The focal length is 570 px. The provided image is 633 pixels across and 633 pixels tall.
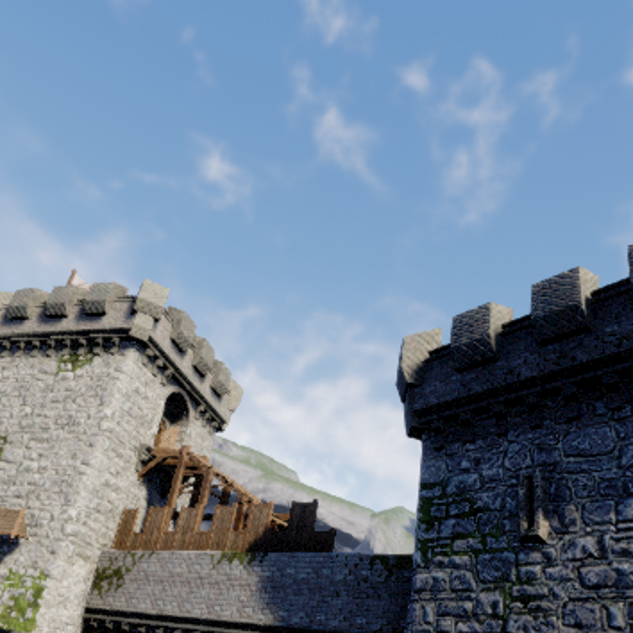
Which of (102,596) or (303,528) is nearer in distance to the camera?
(303,528)

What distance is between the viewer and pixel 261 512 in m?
22.0

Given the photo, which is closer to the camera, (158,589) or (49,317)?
(158,589)

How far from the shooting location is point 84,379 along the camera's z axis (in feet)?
92.1

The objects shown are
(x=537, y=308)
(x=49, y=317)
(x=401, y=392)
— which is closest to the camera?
(x=537, y=308)

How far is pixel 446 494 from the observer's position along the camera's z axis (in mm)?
15696

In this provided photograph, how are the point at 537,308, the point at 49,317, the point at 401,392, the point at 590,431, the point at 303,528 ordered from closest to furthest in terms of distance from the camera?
the point at 590,431 < the point at 537,308 < the point at 401,392 < the point at 303,528 < the point at 49,317

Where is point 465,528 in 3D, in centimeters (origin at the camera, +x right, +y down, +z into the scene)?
(400, 573, 1463)

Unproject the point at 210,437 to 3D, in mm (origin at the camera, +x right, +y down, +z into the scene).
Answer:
(-6700, 7729, 35001)

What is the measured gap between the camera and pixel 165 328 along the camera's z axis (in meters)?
30.4

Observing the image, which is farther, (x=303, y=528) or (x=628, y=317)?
(x=303, y=528)

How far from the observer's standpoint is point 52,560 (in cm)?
2227

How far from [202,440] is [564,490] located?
2472cm

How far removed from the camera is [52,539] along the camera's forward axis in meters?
22.9

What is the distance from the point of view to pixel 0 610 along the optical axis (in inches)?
845

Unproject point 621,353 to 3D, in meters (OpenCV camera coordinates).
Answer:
(7.25, 0.98, 13.78)

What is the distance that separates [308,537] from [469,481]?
758cm

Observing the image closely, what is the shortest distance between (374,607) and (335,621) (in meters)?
1.46

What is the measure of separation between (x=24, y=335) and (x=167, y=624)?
17.8 m

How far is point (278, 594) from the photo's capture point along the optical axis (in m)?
18.7

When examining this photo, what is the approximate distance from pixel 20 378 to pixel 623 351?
90.7 ft

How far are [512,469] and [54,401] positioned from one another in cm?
2233

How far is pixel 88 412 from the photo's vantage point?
87.7 ft
